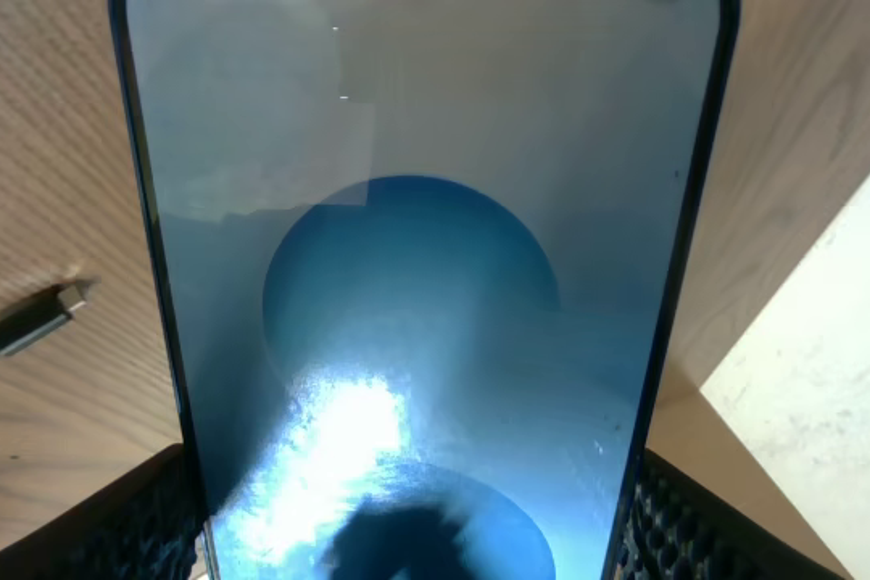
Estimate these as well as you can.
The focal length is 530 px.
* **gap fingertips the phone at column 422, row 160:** 5.7 centimeters
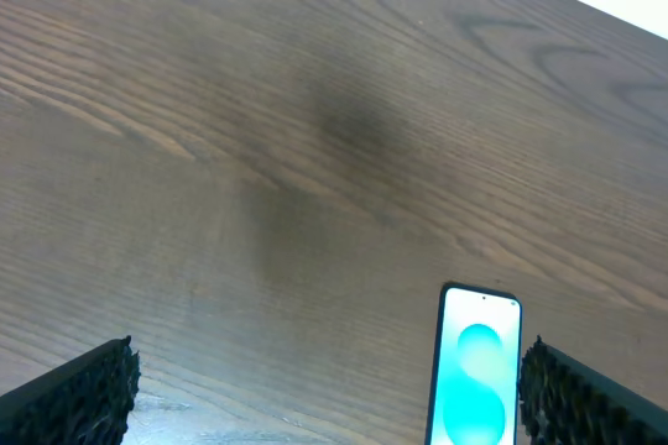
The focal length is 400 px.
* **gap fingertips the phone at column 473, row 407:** 28.5 centimeters
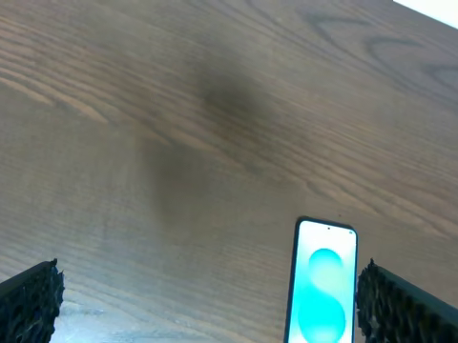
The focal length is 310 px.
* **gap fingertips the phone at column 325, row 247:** 28.7 centimeters
